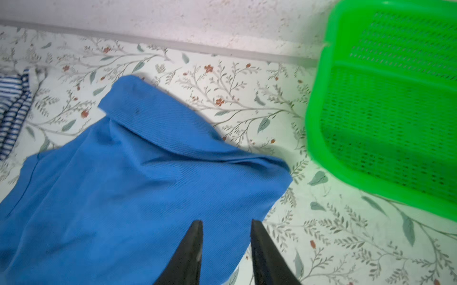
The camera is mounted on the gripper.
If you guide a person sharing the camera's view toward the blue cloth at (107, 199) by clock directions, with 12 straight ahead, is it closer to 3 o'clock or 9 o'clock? 9 o'clock
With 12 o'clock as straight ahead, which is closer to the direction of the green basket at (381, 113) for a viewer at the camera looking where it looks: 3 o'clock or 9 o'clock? 3 o'clock
